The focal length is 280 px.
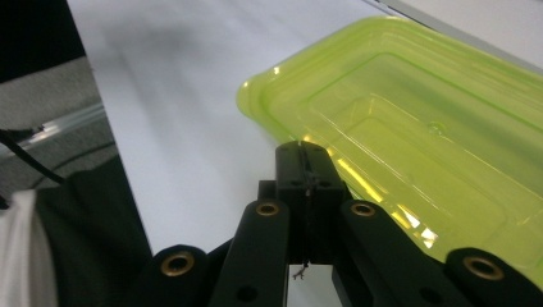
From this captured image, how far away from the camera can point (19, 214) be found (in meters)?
0.212

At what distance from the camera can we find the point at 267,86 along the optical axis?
0.202 metres

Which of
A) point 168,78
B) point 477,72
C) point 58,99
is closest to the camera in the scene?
point 477,72

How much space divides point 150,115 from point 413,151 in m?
0.178

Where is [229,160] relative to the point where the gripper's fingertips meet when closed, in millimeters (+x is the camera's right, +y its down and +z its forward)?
(-34, -2, 61)

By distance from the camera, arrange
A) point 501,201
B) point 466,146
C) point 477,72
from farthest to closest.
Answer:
point 477,72
point 466,146
point 501,201

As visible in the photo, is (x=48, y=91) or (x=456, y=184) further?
(x=48, y=91)

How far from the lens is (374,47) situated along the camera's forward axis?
22.3 centimetres

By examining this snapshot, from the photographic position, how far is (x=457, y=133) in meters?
0.167

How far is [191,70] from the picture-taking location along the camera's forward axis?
0.228 metres

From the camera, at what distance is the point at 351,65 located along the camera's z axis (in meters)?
0.213

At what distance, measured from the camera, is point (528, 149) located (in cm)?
15.6

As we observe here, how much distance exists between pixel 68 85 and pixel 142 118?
143.5 centimetres

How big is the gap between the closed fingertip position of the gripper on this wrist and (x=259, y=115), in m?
0.086

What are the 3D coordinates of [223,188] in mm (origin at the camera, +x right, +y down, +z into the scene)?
(-28, 21, 162)

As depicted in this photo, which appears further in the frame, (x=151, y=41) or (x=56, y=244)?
(x=151, y=41)

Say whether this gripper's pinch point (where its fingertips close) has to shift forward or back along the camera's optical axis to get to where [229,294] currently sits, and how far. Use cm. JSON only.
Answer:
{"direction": "back", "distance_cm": 6.7}

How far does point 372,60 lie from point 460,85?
6.3cm

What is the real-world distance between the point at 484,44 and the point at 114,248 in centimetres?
30.0

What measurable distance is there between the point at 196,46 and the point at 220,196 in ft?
0.503

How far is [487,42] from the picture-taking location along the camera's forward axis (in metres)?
0.194

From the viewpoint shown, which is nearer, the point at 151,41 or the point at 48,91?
the point at 151,41

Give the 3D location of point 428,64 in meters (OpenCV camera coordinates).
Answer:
(0.116, -0.065, 0.204)

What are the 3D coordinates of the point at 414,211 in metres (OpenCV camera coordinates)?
(0.070, 0.028, 0.135)

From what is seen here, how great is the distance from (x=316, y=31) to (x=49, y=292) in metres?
0.277

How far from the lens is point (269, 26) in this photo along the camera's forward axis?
0.256m

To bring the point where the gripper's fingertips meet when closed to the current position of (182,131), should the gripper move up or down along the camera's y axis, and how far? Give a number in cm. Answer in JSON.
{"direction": "up", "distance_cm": 2.2}
